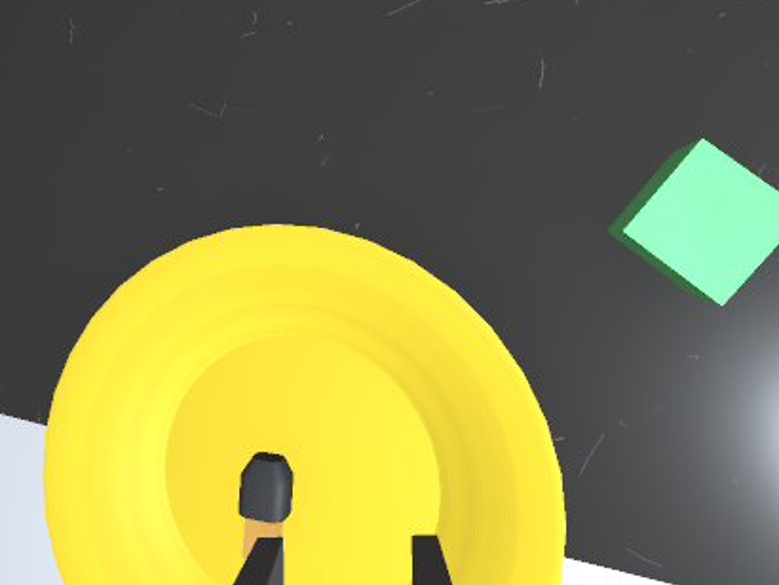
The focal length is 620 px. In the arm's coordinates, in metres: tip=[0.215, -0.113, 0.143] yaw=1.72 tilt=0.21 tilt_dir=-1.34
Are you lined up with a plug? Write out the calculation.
Plug: pixel (265, 496)
Spot straight below the gripper: (395, 477)
Gap right in the image ~ -0.043 m
Gap up in the image ~ -0.005 m
Image right, in the arm's axes = (cos(yaw), sin(yaw)) = (cos(1.72), sin(1.72)) = (-0.149, 0.989)
Image up, in the arm's axes = (-sin(yaw), cos(yaw)) = (-0.989, -0.149)
Move = gap right * image right + gap up * image up = -0.043 * (-0.149, 0.989) + (-0.005) * (-0.989, -0.149) = (0.011, -0.042) m
New position = tip + move = (0.215, -0.113) + (0.011, -0.042) = (0.226, -0.155) m
Distance to move = sqrt(0.011**2 + (-0.042)**2) = 0.043 m
Lined up (within 0.02 m)? 0.043 >= 0.02, so no
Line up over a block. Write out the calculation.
Block: pixel (705, 221)
Spot straight below the gripper: (395, 477)
Gap right in the image ~ 0.091 m
Gap up in the image ~ 0.085 m
Image right, in the arm's axes = (cos(yaw), sin(yaw)) = (cos(1.72), sin(1.72)) = (-0.149, 0.989)
Image up, in the arm's axes = (-sin(yaw), cos(yaw)) = (-0.989, -0.149)
Move = gap right * image right + gap up * image up = 0.091 * (-0.149, 0.989) + 0.085 * (-0.989, -0.149) = (-0.098, 0.077) m
New position = tip + move = (0.215, -0.113) + (-0.098, 0.077) = (0.117, -0.036) m
Distance to move = sqrt((-0.098)**2 + 0.077**2) = 0.125 m
Lined up before moving (within 0.02 m)? 0.125 >= 0.02, so no
